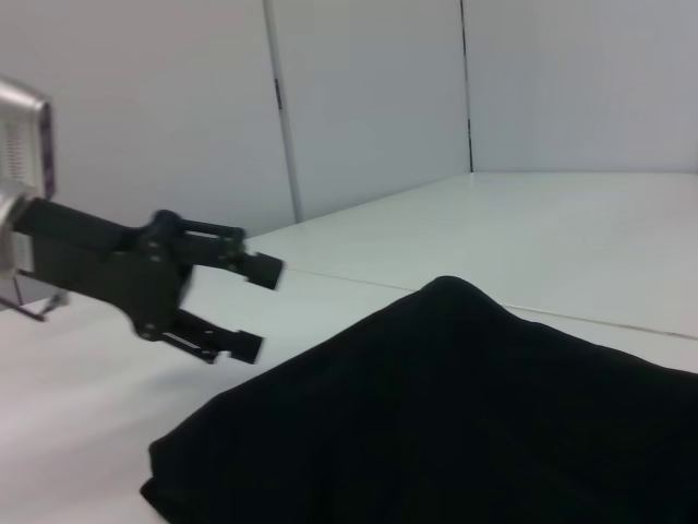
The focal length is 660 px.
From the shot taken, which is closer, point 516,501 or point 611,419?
point 516,501

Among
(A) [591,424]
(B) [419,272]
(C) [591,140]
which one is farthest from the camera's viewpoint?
(C) [591,140]

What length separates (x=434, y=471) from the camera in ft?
1.058

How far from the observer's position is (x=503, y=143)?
3.758 ft

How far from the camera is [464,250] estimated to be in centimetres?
71.7

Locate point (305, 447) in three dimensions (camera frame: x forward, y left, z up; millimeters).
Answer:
(362, 27, -100)

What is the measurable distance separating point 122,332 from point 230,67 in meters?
0.454

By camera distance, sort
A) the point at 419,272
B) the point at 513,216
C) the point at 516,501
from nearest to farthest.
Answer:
the point at 516,501 → the point at 419,272 → the point at 513,216

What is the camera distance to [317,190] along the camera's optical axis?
102.1 cm

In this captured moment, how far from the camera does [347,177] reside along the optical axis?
3.440 ft

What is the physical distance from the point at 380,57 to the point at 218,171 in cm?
32.6

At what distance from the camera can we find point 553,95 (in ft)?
3.460

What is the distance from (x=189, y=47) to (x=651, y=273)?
24.83 inches

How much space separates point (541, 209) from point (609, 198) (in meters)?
0.093

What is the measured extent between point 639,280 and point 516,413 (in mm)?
255

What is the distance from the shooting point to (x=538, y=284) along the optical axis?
58.0cm

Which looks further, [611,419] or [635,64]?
[635,64]

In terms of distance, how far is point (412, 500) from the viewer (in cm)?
30.4

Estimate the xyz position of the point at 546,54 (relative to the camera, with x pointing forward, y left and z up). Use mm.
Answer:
(1043, -300, 329)

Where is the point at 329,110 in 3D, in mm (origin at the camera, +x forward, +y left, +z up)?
(1008, 39, 234)

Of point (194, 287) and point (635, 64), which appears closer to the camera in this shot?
point (194, 287)

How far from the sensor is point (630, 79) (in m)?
0.964

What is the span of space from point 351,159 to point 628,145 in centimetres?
41.7
